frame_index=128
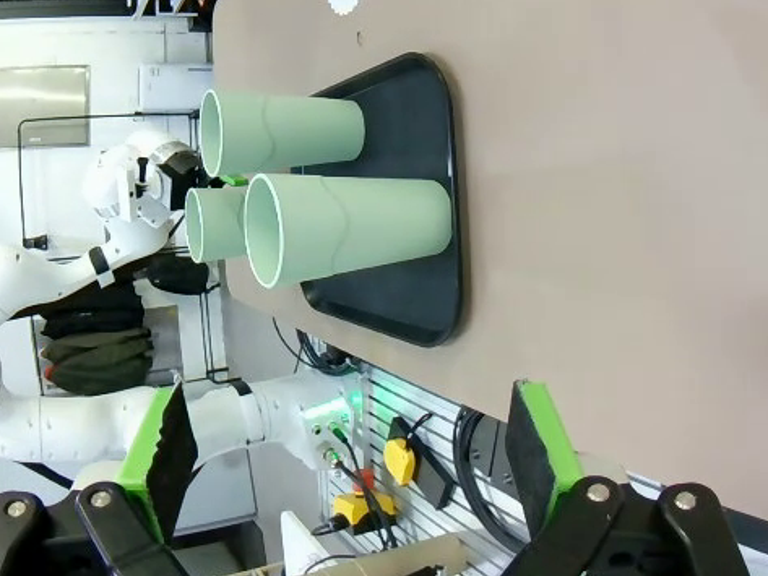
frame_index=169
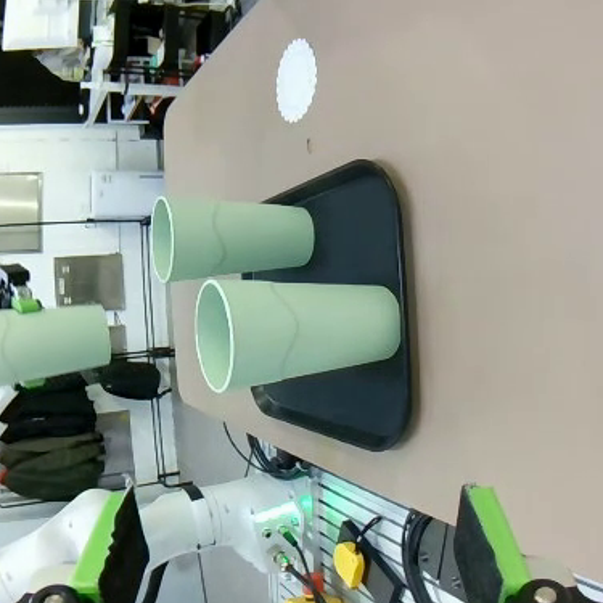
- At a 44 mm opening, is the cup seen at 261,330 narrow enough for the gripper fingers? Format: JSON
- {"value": false}
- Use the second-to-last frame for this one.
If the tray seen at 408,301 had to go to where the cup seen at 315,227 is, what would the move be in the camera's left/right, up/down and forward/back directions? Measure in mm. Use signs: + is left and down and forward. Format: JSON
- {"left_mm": 85, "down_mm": -69, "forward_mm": -141}
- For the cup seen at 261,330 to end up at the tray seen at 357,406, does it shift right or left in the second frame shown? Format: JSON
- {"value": "right"}
